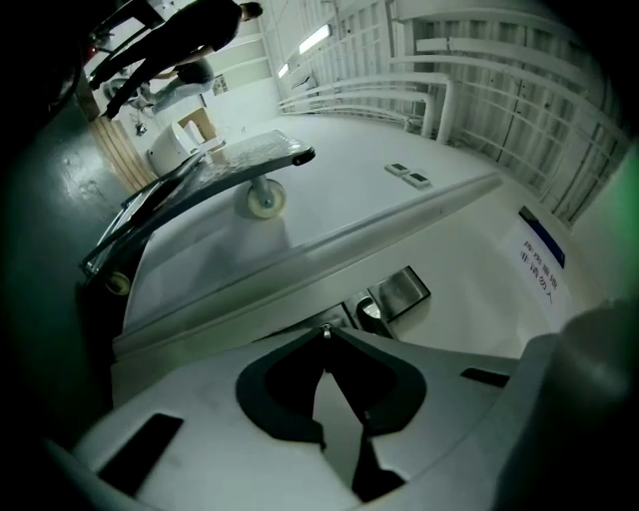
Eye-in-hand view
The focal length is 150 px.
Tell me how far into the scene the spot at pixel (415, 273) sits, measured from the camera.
0.258 m.
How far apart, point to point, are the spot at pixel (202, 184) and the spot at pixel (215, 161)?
0.249 m.
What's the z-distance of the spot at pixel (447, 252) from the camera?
0.276 m.
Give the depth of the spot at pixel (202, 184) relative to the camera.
0.309 m.
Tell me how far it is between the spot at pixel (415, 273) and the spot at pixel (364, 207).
0.265 m.
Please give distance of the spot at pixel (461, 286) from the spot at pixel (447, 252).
0.083 m.
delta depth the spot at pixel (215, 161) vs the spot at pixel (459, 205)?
0.083 m.
